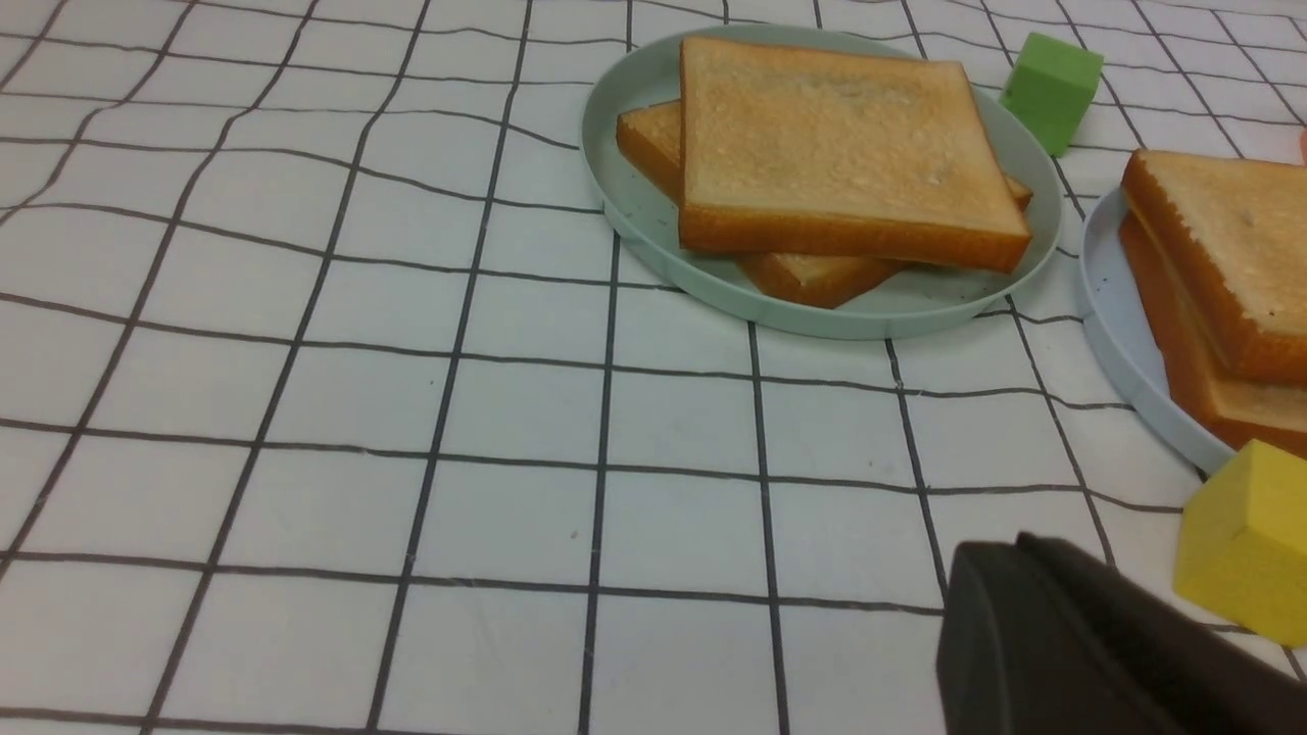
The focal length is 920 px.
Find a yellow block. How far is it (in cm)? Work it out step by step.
Position in the image: (1241, 557)
Edge pixels: (1240, 451), (1240, 624)
Span in pixels = 624 - 451 = 173 px
True span ≈ 4.8 cm
Depth = focal length * true span / span in pixels = 920 * 4.8 / 173 = 25.5 cm
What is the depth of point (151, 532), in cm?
23.4
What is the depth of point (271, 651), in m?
0.218
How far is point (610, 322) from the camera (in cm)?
30.4
